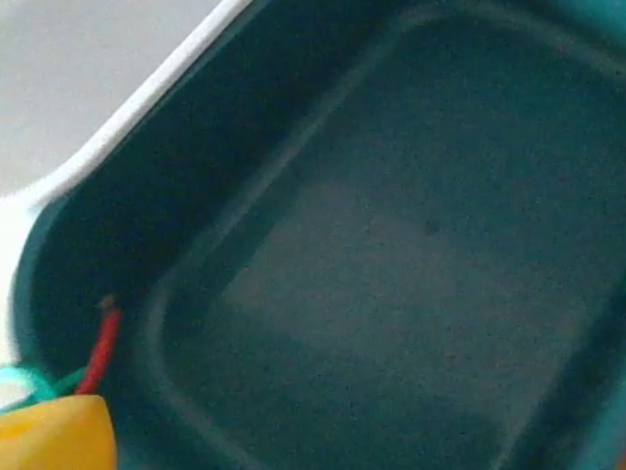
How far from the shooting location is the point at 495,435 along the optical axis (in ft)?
0.716

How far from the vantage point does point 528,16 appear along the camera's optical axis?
287 millimetres

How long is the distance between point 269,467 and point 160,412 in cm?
3.9

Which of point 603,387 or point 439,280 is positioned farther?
point 439,280

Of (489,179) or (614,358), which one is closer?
(614,358)

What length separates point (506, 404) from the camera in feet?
0.728

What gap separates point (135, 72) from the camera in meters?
0.301

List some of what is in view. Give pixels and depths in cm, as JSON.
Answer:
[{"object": "teal tray", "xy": [422, 222], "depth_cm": 25.4}]

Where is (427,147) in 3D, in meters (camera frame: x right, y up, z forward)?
(0.047, 0.036, 0.267)

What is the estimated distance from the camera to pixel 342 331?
0.785ft

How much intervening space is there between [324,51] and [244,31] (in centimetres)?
5.5

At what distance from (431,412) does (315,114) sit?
0.126 m

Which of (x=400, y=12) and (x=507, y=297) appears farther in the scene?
(x=400, y=12)

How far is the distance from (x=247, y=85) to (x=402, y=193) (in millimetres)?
72

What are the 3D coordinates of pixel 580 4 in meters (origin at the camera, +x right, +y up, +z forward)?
(0.112, 0.096, 0.264)

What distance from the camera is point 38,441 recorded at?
0.266 ft

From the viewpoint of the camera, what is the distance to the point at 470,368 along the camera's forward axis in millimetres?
228

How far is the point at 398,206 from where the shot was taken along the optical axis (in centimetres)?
25.7
